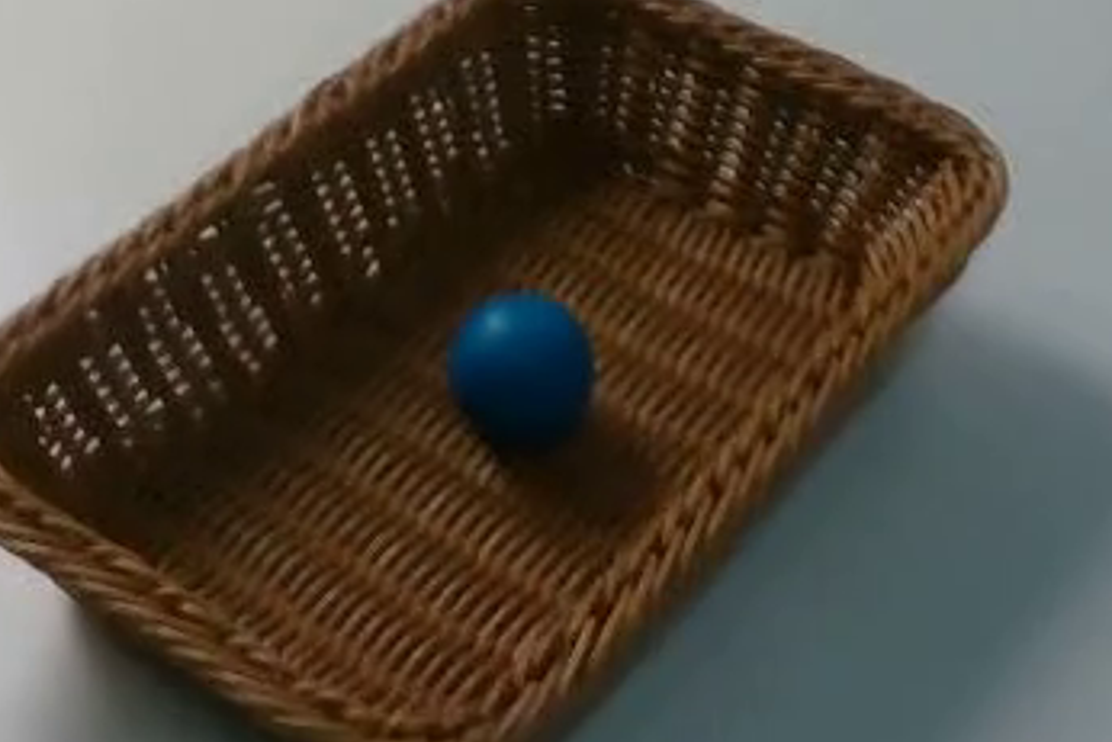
Q1. If a robot planned a grasp for the basket at (213, 435) assuming it was the size of the small blue ball at (522, 364), would it overestimate or underestimate the object's width?
A1. Underestimate

Q2. If the camera pans right, does the basket at (213, 435) leave the frame earlier or later than whatever is at the centre right now?
A2. Earlier

Q3. If the camera can't move and both are equally far away, which of the basket at (213, 435) or the small blue ball at (522, 364) would need a more telephoto setting to fill the picture?
A3. The small blue ball

